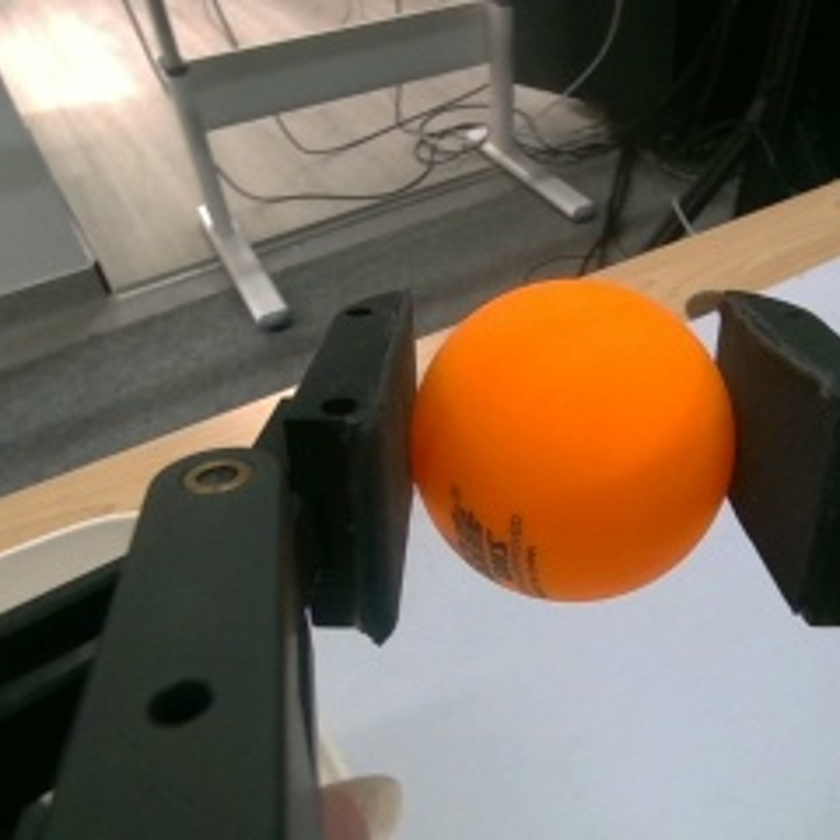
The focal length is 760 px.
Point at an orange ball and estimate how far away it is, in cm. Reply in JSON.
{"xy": [572, 435], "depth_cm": 9.7}
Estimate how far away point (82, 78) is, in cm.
254.7
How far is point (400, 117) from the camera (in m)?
2.302
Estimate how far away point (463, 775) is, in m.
0.293
